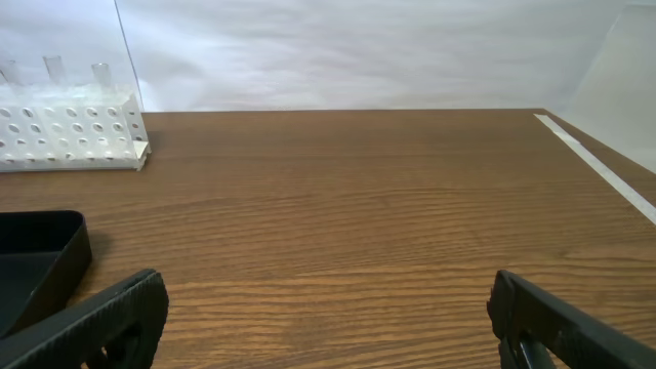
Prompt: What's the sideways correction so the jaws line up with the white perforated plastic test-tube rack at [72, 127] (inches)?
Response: 12.6 in left

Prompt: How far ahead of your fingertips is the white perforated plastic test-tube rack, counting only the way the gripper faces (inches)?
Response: Around 11.0 in

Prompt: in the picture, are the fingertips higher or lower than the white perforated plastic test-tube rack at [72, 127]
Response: Lower

